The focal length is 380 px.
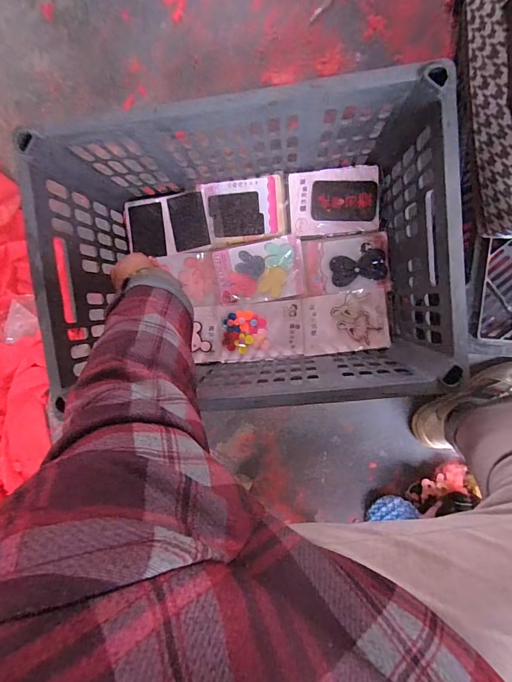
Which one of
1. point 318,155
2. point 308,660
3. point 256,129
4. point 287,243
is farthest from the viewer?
point 287,243

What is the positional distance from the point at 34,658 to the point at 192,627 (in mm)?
51

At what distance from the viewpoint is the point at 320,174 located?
0.594m

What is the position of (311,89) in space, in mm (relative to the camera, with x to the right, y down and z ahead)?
(58, -261, 392)

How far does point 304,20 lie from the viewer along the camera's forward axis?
0.639m

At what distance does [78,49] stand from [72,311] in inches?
20.74

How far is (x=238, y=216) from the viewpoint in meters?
0.615

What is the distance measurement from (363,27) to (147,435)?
749 mm

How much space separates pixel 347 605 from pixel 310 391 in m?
0.245

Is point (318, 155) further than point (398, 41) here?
No

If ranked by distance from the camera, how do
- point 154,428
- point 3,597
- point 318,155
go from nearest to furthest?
point 3,597 < point 154,428 < point 318,155

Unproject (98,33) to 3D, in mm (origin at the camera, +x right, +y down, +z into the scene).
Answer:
(-280, -546, 671)

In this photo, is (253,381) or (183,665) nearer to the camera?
(183,665)

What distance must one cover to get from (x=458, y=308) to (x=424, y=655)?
12.26 inches

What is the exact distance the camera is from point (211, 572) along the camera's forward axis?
15.1cm

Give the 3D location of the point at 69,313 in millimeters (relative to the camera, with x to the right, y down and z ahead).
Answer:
(-237, -36, 481)

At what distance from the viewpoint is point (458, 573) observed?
0.883ft

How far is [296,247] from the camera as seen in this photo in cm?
61.2

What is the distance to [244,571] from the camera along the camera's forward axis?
0.193 meters

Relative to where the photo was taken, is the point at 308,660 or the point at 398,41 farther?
the point at 398,41

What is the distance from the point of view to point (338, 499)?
0.711 m

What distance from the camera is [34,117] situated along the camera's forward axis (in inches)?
27.34

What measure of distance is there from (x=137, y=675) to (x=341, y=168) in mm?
630
